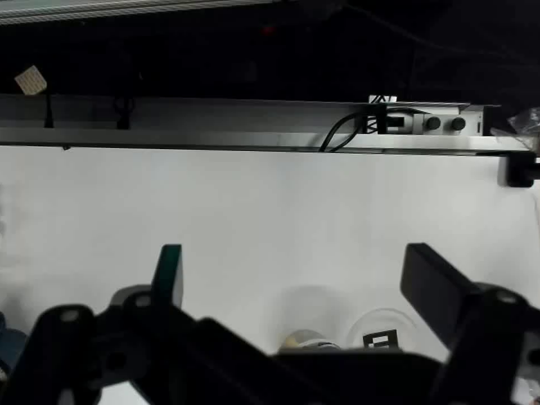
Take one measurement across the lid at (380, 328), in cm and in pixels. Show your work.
True size ≈ 10.3 cm
Opposite edges: (351, 327), (416, 330)
Size in pixels = √((416 − 351)² + (330 − 327)²) = 65 px
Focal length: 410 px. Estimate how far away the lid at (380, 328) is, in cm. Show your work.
Depth = focal length × true size ÷ size in pixels = 410 × 10.3 ÷ 65 = 65.0 cm
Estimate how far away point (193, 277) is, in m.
0.621
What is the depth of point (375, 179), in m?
0.618
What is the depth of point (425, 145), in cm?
72.5
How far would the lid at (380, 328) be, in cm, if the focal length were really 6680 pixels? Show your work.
Depth = focal length × true size ÷ size in pixels = 6680 × 10.3 ÷ 65 = 1058.5 cm
